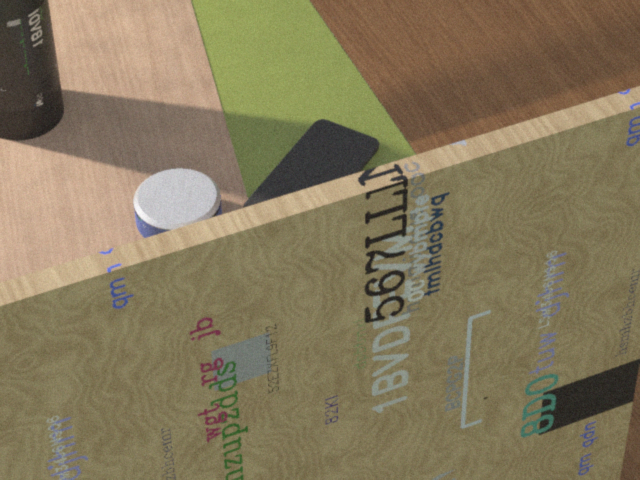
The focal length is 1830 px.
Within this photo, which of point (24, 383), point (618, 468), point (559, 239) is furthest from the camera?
point (618, 468)

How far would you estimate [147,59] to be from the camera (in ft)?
6.494

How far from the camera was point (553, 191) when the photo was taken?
52.73 inches

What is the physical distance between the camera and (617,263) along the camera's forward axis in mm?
1431

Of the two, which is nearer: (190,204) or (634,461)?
(190,204)

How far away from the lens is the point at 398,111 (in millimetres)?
2897

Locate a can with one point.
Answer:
[175, 201]

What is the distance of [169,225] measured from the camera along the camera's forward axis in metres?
1.754

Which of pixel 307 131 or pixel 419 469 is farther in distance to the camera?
pixel 307 131

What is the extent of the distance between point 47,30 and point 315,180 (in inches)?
12.07

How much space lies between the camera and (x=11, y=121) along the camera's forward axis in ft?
6.140

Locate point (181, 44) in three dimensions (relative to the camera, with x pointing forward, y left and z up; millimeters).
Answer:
(1997, 151, 213)

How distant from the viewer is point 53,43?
6.078 ft

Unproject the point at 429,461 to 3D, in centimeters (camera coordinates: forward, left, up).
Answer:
(151.0, -9.0, -18.3)

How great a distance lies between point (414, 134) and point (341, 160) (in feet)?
3.340

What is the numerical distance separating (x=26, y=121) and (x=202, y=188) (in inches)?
8.55

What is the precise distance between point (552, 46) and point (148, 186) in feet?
4.461

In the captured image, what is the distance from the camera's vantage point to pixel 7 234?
1795mm
